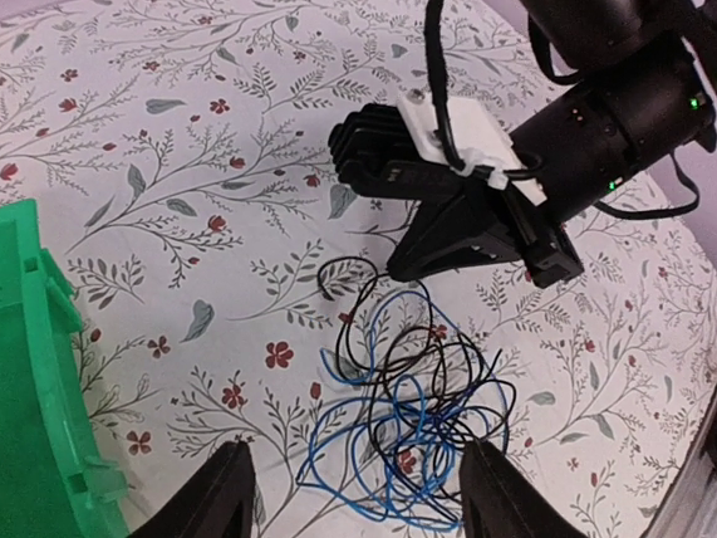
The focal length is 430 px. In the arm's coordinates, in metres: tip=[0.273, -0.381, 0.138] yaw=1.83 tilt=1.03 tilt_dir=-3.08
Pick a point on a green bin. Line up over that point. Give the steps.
Green bin: at (38, 490)
Going straight down, the gripper lands at: (277, 470)
Offset right in the picture ≈ -0.129 m
Offset up in the picture ≈ -0.032 m
Picture right, in the arm's axes = (cos(yaw), sin(yaw)) = (cos(1.83), sin(1.83)) = (-0.256, 0.967)
Picture up, in the arm's axes = (-sin(yaw), cos(yaw)) = (-0.967, -0.256)
Move = offset right × picture right + offset up × picture up = -0.129 × (-0.256, 0.967) + (-0.032) × (-0.967, -0.256) = (0.064, -0.117) m
Goal = tip + move = (0.273, -0.381) + (0.064, -0.117) = (0.337, -0.498) m
Length of the move = √(0.064² + (-0.117)²) = 0.133 m
Lined up already (within 0.02 m)? 0.133 ≥ 0.02, so no
